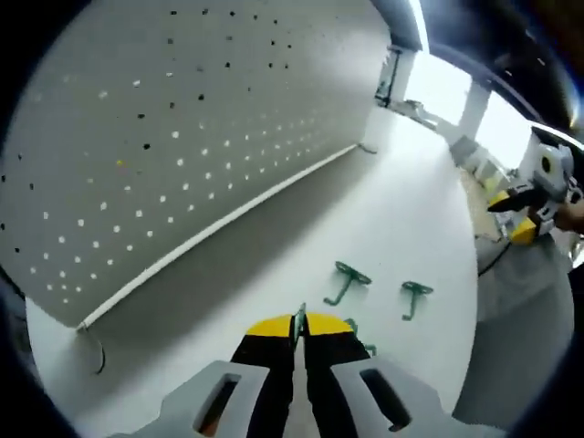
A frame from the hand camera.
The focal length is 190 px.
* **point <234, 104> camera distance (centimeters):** 14.8
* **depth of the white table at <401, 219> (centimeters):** 29.1
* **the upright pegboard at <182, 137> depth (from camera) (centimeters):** 12.7
